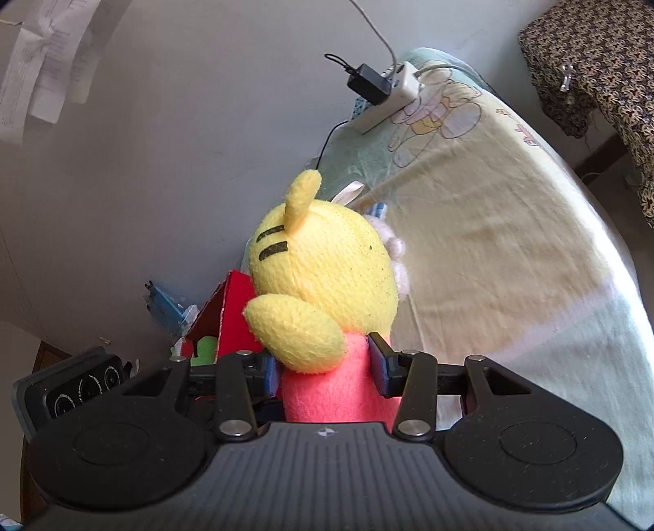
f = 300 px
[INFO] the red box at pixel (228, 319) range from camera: 0.400 m
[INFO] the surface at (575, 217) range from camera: 0.178 m
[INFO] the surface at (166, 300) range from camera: 1.111 m
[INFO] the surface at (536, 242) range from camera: 0.205 m
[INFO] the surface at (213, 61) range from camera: 0.534 m
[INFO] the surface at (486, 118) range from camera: 0.295 m
